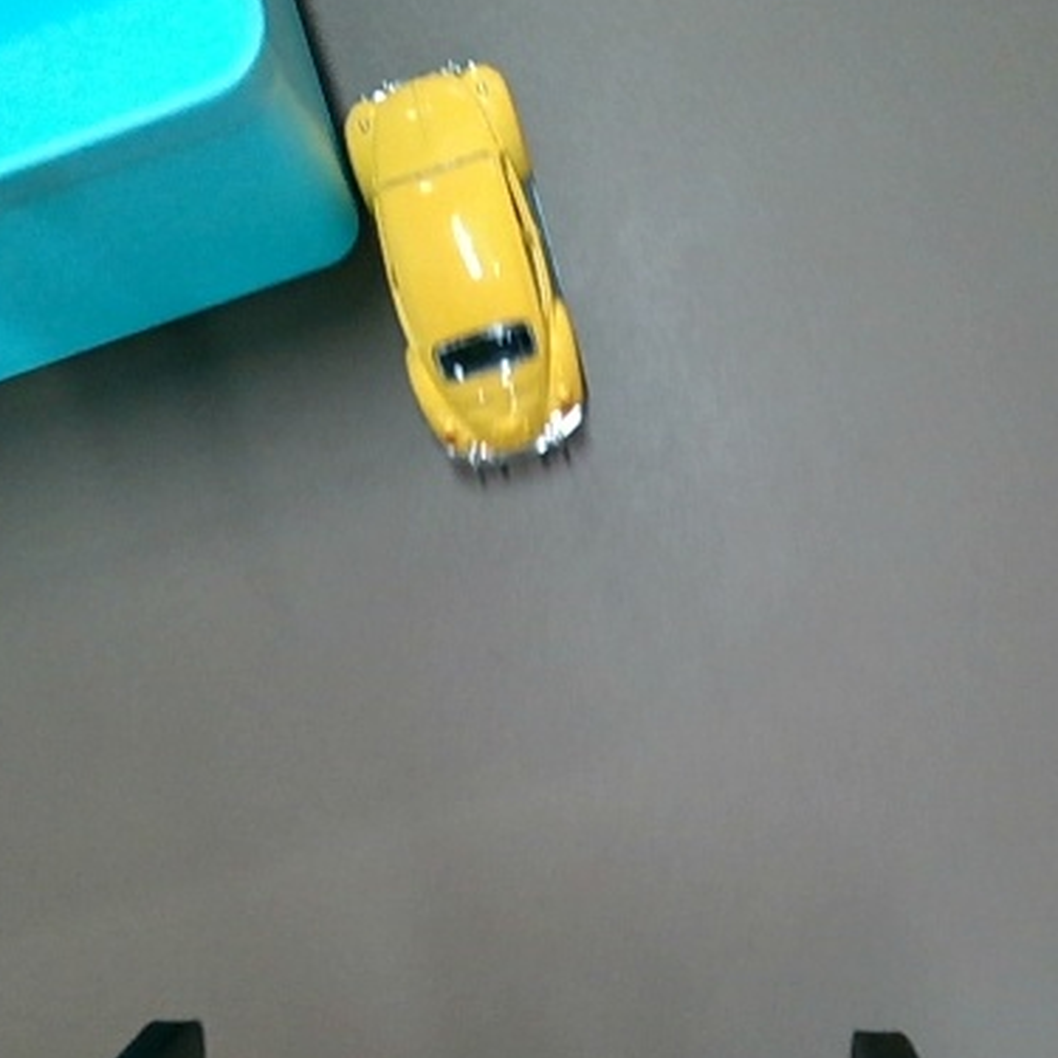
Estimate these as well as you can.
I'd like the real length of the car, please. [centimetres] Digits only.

10.6

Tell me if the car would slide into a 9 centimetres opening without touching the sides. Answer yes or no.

Yes.

